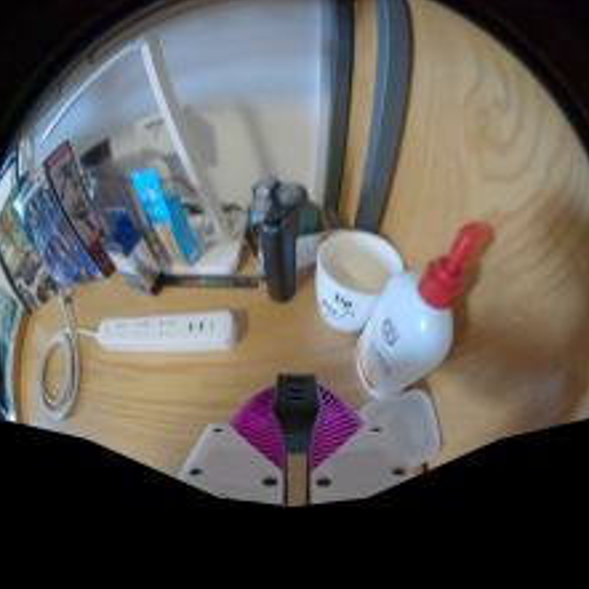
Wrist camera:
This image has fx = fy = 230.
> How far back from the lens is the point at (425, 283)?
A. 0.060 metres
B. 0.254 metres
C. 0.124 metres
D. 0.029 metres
C.
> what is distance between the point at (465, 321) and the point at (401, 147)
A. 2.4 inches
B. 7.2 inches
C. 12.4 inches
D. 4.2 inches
B.
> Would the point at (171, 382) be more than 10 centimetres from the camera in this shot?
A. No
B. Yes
B.
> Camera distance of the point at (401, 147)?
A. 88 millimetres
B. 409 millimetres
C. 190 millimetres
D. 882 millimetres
C.
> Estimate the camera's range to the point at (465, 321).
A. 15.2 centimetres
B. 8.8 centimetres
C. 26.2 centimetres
A.
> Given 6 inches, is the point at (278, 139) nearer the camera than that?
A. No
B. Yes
A.
